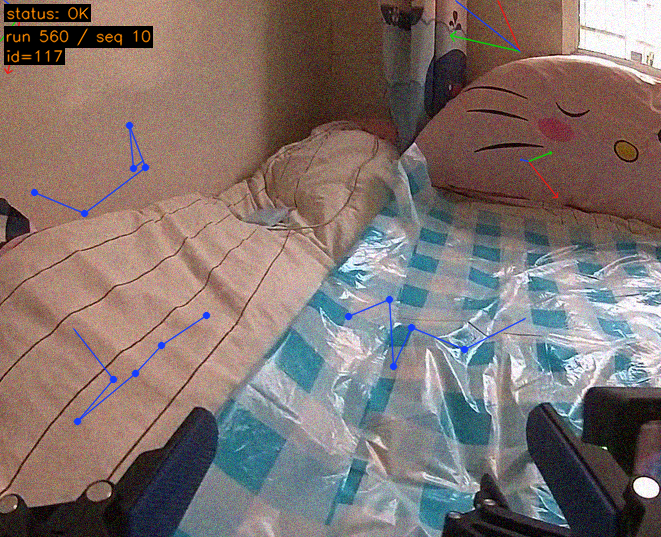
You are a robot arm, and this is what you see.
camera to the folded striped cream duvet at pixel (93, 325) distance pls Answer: About 256 mm.
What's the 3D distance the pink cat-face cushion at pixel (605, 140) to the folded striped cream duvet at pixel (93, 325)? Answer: About 1054 mm.
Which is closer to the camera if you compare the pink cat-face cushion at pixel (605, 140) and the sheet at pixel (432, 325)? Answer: The sheet.
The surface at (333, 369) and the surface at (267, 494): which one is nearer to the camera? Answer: The surface at (267, 494).
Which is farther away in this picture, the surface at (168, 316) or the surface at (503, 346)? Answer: The surface at (503, 346).
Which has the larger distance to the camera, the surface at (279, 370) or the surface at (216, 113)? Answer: The surface at (216, 113).
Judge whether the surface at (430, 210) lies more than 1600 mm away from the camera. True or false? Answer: False.
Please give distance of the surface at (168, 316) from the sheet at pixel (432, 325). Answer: About 321 mm.
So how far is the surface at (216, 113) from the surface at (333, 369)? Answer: About 629 mm.
